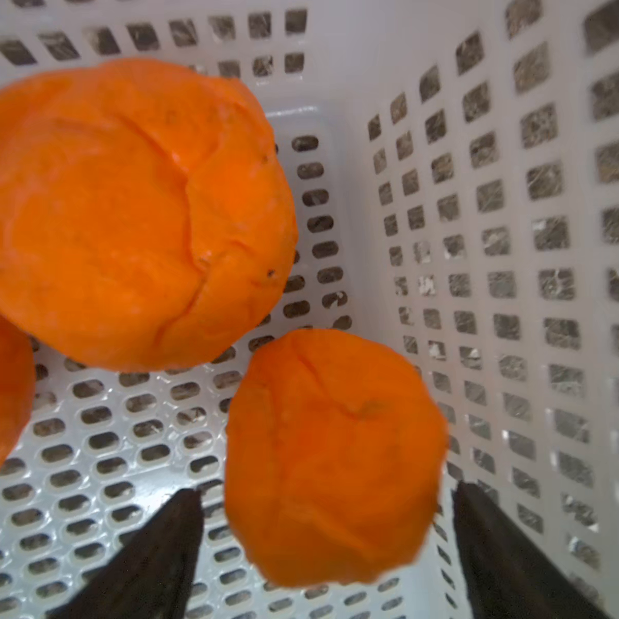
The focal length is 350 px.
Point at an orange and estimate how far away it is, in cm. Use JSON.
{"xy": [337, 424], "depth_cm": 8.5}
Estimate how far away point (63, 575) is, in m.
0.128
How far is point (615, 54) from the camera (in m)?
0.058
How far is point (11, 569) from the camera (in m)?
0.125
